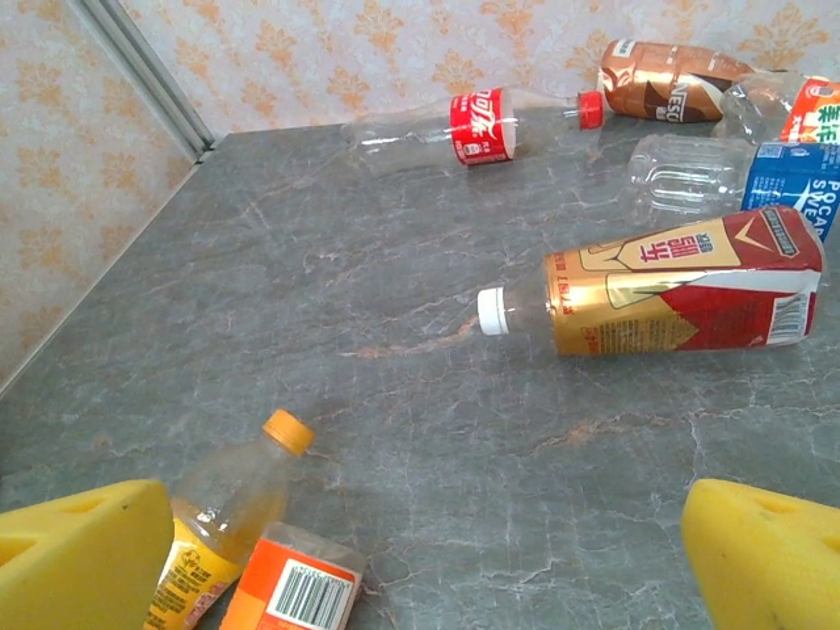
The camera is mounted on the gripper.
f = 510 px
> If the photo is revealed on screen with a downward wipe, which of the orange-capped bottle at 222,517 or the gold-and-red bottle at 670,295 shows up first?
the gold-and-red bottle
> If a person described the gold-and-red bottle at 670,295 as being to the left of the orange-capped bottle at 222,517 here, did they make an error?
yes
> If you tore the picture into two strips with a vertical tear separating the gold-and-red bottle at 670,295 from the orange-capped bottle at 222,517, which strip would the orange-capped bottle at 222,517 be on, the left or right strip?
left
